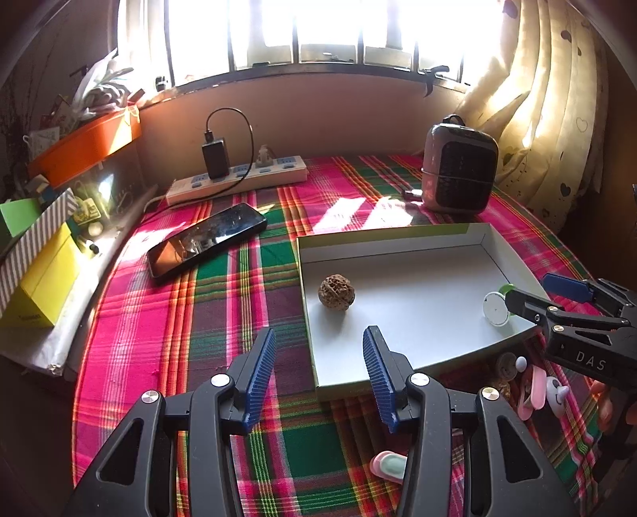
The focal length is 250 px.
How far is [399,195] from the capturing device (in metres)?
0.362

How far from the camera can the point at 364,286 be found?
22.6 cm

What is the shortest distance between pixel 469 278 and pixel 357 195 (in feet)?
0.677

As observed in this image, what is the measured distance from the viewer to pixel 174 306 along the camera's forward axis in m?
0.215

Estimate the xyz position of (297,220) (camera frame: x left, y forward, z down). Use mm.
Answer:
(27, 311, -65)

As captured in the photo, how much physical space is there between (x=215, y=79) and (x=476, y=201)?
0.536 meters

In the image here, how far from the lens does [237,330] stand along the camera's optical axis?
0.198 meters

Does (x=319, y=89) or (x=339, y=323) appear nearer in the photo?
(x=339, y=323)

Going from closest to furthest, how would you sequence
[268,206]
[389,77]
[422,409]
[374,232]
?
1. [422,409]
2. [374,232]
3. [268,206]
4. [389,77]

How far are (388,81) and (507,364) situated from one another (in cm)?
55.3

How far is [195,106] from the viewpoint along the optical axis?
38.5 cm

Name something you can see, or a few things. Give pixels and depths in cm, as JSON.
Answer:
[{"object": "brown walnut", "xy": [337, 292], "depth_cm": 19.3}, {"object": "phone", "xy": [207, 243], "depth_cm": 26.7}, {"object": "shallow white tray", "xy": [382, 239], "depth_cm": 24.2}]

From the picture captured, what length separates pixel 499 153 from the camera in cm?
47.9

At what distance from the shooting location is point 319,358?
0.177 m

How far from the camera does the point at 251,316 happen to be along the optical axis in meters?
0.208

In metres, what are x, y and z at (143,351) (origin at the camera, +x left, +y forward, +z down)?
(0.163, 0.177, 0.075)

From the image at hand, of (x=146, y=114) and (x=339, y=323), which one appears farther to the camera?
(x=146, y=114)

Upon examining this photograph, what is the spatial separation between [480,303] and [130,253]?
0.442 m
